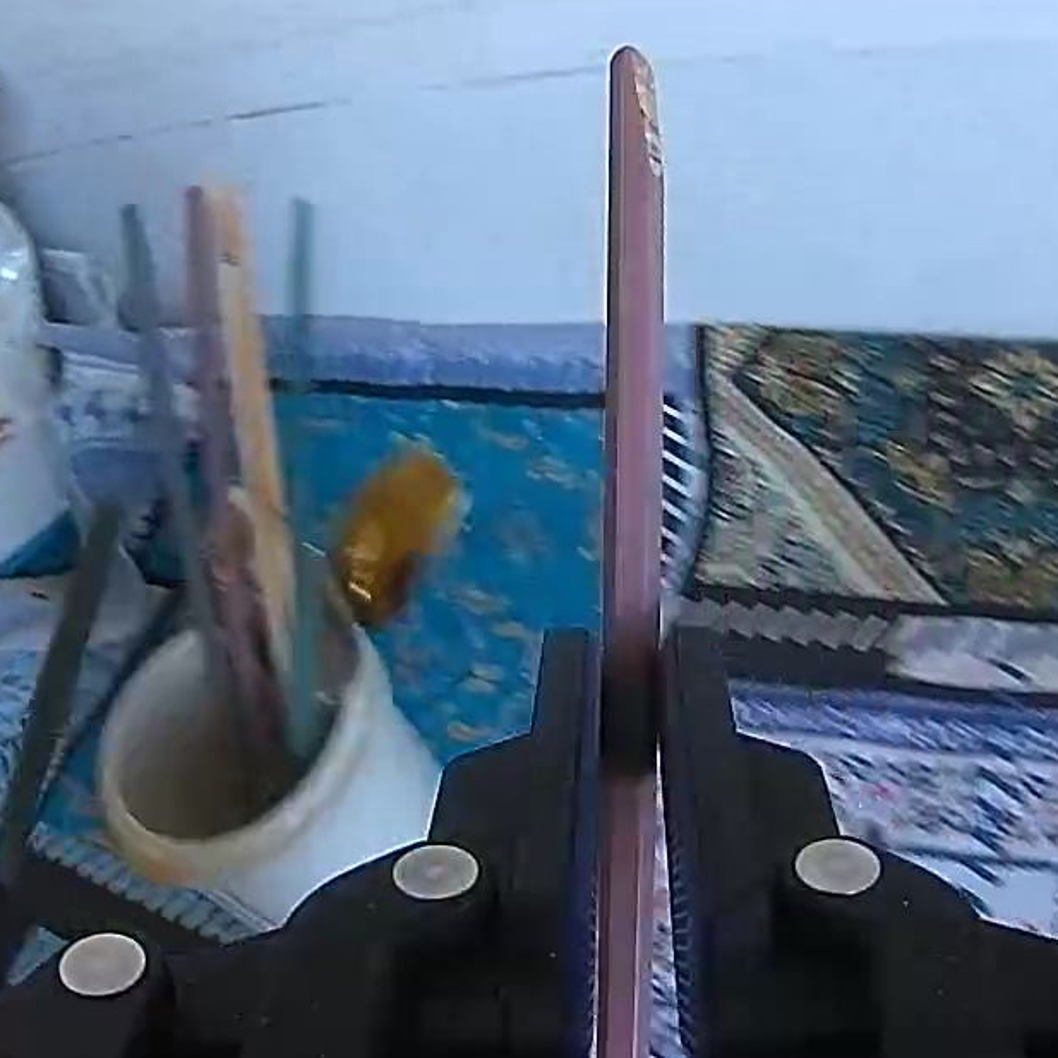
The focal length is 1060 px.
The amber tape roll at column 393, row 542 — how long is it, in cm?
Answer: I'd say 4.5 centimeters.
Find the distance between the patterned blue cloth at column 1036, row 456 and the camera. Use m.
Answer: About 0.354 meters from the camera.
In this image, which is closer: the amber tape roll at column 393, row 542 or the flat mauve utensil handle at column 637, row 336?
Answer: It's the flat mauve utensil handle.
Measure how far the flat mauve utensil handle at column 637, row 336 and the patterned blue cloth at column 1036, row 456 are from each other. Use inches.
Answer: 10.7 inches or so.
